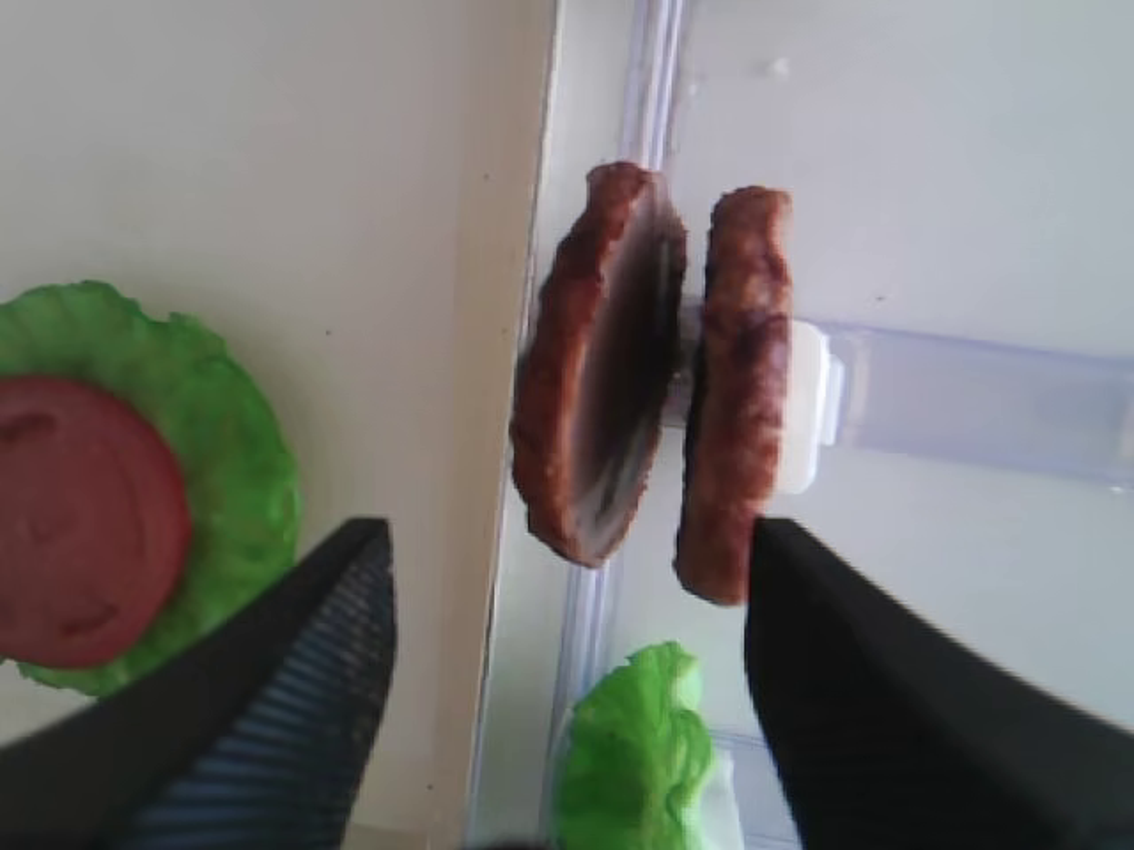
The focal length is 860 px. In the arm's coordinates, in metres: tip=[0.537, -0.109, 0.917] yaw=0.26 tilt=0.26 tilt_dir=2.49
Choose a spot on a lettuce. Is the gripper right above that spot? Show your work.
Lettuce: pixel (635, 769)
Going straight down, the gripper lands at: (613, 468)
Offset right in the picture ~ 0.002 m
Offset up in the picture ~ -0.103 m
Picture right, in the arm's axes = (cos(yaw), sin(yaw)) = (cos(0.26), sin(0.26)) = (0.966, 0.257)
Picture up, in the arm's axes = (-sin(yaw), cos(yaw)) = (-0.257, 0.966)
Move = offset right * picture right + offset up * picture up = 0.002 * (0.966, 0.257) + (-0.103) * (-0.257, 0.966) = (0.028, -0.099) m
Target = tip + move = (0.537, -0.109) + (0.028, -0.099) = (0.565, -0.208) m
Distance to move = sqrt(0.028**2 + (-0.099)**2) = 0.103 m
Lined up (within 0.02 m)? 0.103 >= 0.02, so no
